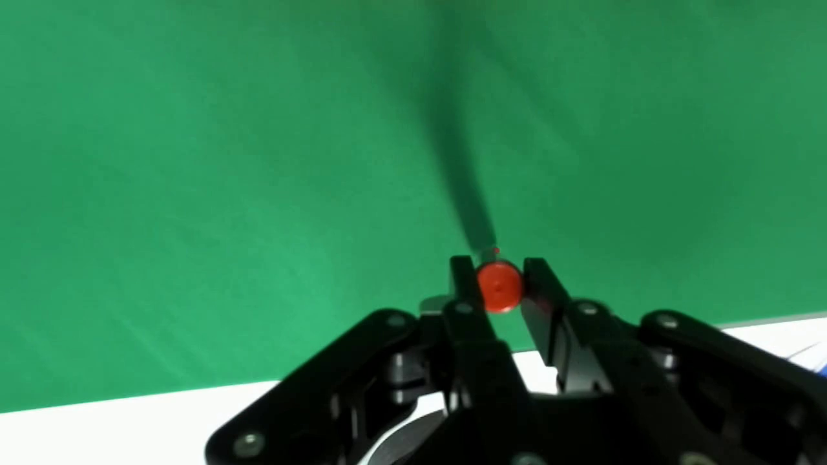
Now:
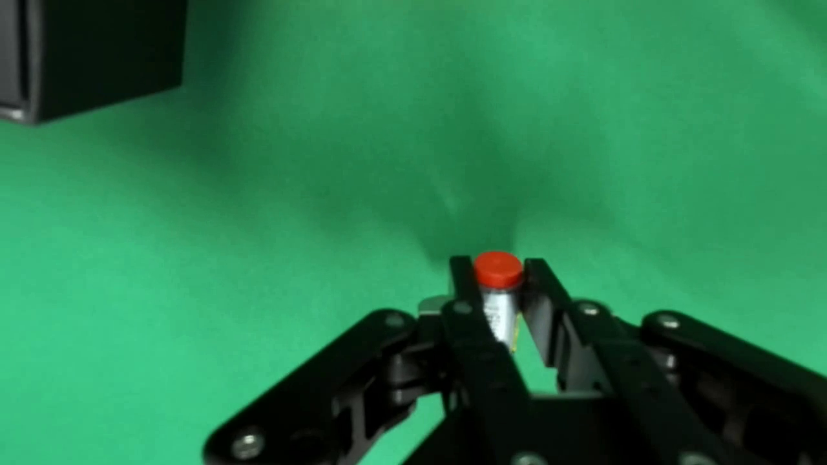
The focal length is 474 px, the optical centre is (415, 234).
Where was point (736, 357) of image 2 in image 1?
on the gripper
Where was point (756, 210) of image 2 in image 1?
[609, 57]
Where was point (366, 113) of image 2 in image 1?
out of view
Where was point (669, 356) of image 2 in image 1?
on the gripper
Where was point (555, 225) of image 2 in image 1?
[442, 34]
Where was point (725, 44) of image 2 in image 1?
out of view
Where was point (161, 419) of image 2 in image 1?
[82, 156]
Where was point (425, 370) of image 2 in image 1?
on the gripper
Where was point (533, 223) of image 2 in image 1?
[423, 28]
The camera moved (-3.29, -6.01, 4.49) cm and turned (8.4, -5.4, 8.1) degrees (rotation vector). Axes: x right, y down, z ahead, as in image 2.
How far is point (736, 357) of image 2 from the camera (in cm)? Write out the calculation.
Match in image 1: it moves with the camera, so can't triangulate
Depth ~ 10.6 cm
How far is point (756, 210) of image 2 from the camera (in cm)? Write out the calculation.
Match in image 1: (609, 57)
Lens distortion: small
Without the rotation = (609, 57) rotated by (-8.4, 5.4, -8.1) degrees = (630, 99)
Parallax in x = 630 - 756 = -126 px
Pixels from centre = 630 - 415 = 215 px
Depth = (focal length * move right - pixels from centre * move ahead) / parallax = (474 * (-3.29) - 215 * 4.49) / (-126) = (-1559.46 - 965.35) / (-126) = -2524.81 / (-126) = 20.0 cm
